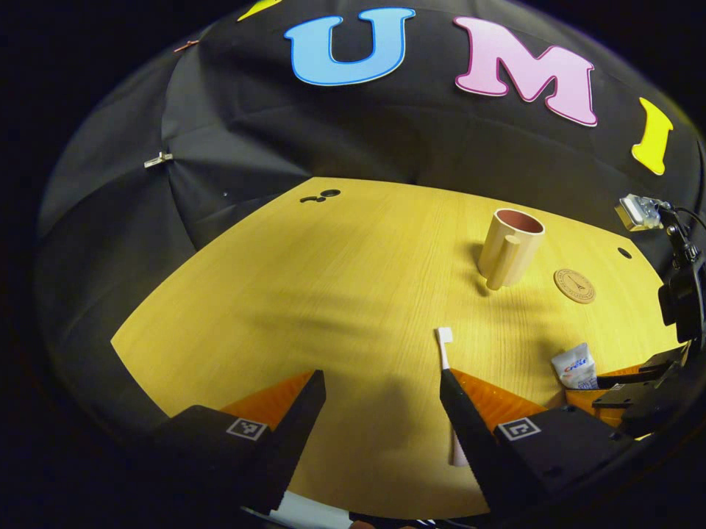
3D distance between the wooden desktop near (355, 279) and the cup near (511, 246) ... 20.9cm
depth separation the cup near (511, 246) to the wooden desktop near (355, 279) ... 9.6cm
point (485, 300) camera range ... 27.3cm
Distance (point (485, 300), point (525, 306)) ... 6.4cm
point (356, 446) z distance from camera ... 15.0cm
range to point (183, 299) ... 31.3cm
